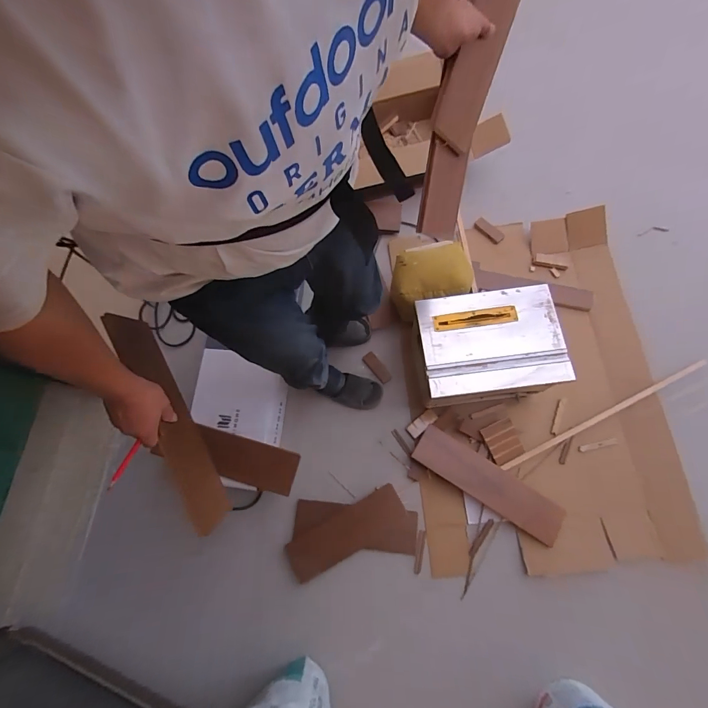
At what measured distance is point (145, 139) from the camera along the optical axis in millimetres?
186

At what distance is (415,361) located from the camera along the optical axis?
138.9cm

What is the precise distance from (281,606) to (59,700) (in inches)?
27.05

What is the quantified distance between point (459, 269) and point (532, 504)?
2.623ft

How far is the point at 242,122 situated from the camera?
208mm

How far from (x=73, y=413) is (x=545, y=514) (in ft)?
5.426

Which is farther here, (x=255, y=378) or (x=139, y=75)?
(x=255, y=378)

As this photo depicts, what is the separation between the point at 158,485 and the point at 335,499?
71.4cm

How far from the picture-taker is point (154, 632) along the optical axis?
1.256 metres

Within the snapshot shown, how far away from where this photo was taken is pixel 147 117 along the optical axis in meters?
0.178

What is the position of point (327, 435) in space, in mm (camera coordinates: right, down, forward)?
(-97, 300, 1364)

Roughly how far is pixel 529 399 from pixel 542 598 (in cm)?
61.1

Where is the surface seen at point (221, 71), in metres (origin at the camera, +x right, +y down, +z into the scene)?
(-0.064, -0.137, 0.181)

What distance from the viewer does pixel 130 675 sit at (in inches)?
46.22

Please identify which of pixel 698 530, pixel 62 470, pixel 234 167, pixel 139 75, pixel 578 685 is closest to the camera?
pixel 139 75

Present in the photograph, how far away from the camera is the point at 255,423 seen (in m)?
1.215

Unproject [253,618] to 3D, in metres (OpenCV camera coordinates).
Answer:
(-0.372, 0.975, 1.375)

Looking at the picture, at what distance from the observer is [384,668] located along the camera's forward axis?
4.440ft

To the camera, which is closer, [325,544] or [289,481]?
[289,481]

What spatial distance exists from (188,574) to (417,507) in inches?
34.99

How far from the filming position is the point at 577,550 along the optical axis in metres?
1.178

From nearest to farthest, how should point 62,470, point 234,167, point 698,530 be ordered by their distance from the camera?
point 234,167, point 698,530, point 62,470

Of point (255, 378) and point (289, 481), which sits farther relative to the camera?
point (255, 378)
